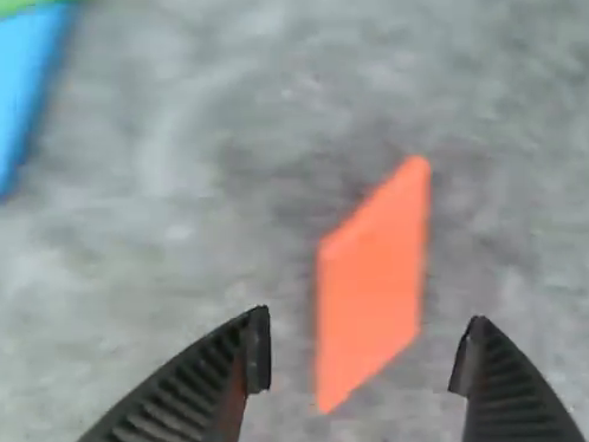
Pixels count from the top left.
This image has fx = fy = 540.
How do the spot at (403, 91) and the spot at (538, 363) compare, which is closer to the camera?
The spot at (403, 91)

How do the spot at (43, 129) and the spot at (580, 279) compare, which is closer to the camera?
The spot at (43, 129)

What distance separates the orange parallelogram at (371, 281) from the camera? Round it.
0.15 metres

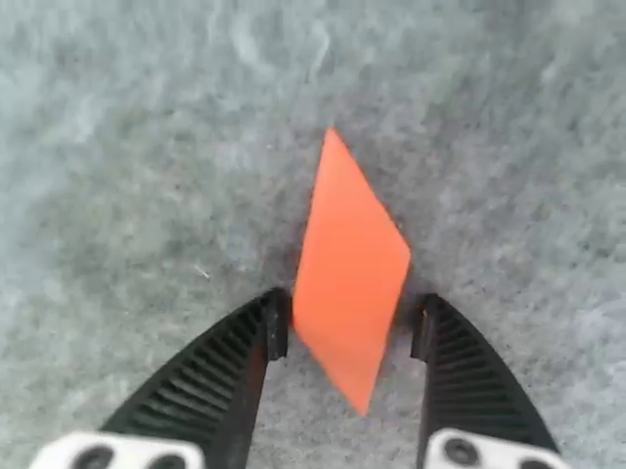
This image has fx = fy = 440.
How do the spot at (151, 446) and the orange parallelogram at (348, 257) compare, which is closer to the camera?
The spot at (151, 446)

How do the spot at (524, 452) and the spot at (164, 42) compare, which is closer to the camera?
The spot at (524, 452)

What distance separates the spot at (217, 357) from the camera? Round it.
0.10 metres

